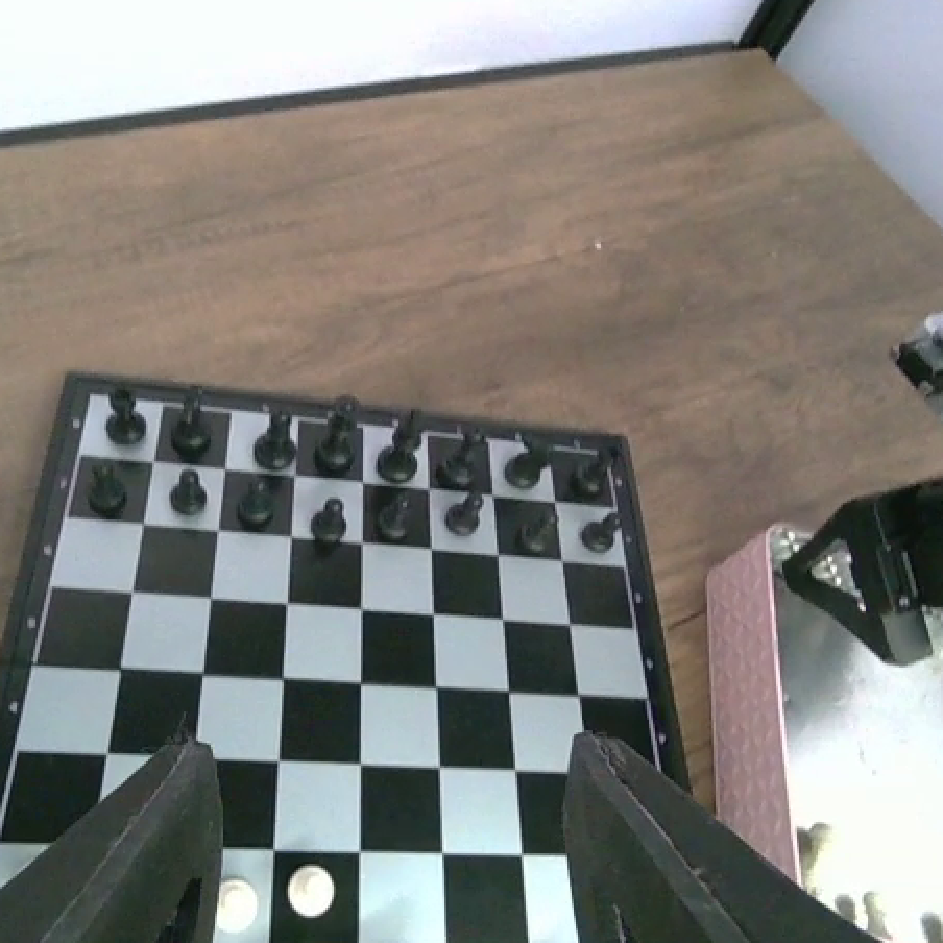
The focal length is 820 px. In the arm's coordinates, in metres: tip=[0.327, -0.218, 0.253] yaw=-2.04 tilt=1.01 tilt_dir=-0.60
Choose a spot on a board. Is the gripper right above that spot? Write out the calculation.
Board: pixel (361, 654)
Going straight down, the gripper lands at: (262, 931)
Error right in the picture: about 0.033 m
Error up in the picture: about 0.102 m
Picture right, in the arm's axes = (cos(yaw), sin(yaw)) = (cos(-2.04), sin(-2.04)) = (-0.452, -0.892)
Picture up, in the arm's axes = (-sin(yaw), cos(yaw)) = (0.892, -0.452)
Move = error right * picture right + error up * picture up = 0.033 * (-0.452, -0.892) + 0.102 * (0.892, -0.452) = (0.076, -0.076) m
Goal = tip + move = (0.327, -0.218) + (0.076, -0.076) = (0.403, -0.294) m
Length of the move = sqrt(0.076^2 + (-0.076)^2) = 0.107 m
Lined up (within 0.02 m)? 0.107 >= 0.02, so no
